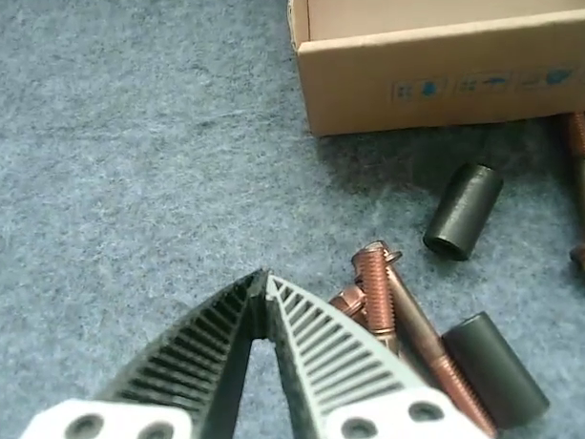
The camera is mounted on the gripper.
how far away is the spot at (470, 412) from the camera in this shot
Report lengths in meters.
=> 0.144 meters.
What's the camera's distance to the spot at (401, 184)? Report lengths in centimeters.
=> 18.2 centimeters.
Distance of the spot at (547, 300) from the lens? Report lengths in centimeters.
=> 15.9 centimeters.
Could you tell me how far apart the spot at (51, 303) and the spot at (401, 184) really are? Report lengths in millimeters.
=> 158 millimeters.
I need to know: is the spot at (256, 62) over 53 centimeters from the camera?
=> No.
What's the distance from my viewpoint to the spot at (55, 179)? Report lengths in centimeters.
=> 20.7 centimeters.
